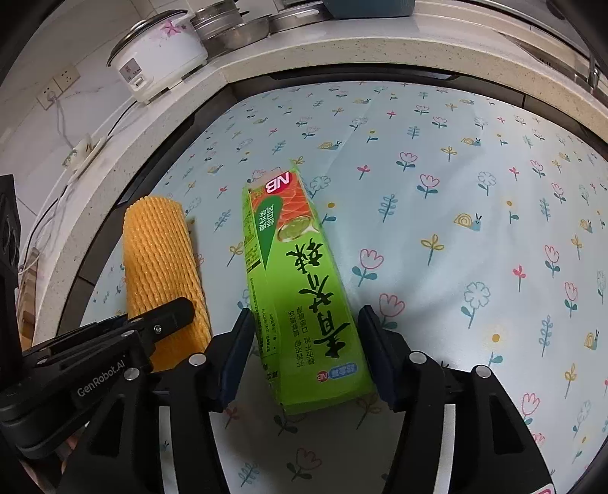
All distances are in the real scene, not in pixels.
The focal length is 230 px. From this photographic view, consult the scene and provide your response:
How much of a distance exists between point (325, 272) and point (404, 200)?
8.1 centimetres

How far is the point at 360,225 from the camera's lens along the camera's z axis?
0.15 m

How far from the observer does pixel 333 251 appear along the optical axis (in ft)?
0.48

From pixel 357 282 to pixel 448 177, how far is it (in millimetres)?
109

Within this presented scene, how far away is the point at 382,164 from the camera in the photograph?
171mm

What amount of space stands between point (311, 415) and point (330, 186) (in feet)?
0.51

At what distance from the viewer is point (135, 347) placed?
0.07m

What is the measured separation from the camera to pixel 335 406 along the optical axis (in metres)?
0.10

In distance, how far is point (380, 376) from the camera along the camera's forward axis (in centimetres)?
8.0

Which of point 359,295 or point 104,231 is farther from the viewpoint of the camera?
point 104,231

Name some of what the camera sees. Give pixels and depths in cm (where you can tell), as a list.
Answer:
- green carton (300,288): 11.7 cm
- white rice cooker (159,49)
- pale speckled counter (342,53)
- flowered tablecloth (474,189): 13.5 cm

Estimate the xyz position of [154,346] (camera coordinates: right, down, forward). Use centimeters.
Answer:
(-8.1, 4.9, 10.1)

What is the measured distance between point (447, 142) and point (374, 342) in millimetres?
183

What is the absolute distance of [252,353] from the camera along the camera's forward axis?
0.13 metres

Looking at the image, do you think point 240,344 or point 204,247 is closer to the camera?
point 240,344

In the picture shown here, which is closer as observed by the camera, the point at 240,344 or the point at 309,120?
the point at 240,344

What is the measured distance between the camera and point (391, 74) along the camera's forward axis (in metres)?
0.24

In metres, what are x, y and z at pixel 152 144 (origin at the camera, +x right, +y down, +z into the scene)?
(-0.233, -0.169, 0.273)
